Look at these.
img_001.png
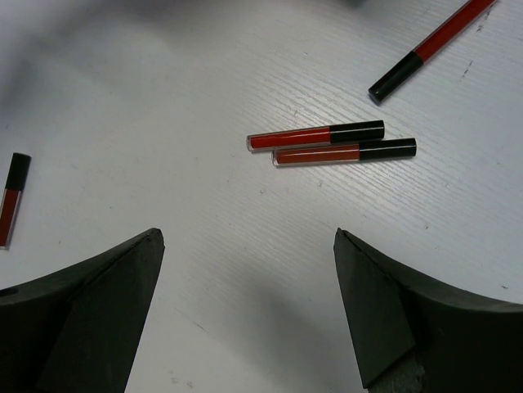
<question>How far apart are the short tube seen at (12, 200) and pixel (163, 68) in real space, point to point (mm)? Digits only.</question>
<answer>215</answer>
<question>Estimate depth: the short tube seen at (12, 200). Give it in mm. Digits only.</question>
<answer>333</answer>
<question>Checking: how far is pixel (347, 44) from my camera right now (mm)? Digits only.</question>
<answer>246</answer>
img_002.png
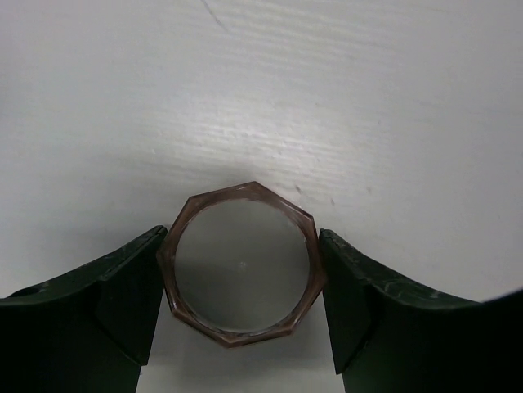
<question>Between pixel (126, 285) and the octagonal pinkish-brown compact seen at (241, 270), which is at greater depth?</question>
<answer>octagonal pinkish-brown compact seen at (241, 270)</answer>
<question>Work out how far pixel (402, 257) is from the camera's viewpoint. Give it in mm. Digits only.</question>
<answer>163</answer>
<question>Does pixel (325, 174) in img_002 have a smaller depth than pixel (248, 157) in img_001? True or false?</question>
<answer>true</answer>
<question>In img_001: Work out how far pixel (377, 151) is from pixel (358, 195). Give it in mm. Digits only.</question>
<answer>35</answer>
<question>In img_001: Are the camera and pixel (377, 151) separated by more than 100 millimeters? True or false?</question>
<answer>true</answer>
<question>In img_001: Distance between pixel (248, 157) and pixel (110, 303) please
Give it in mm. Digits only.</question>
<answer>186</answer>
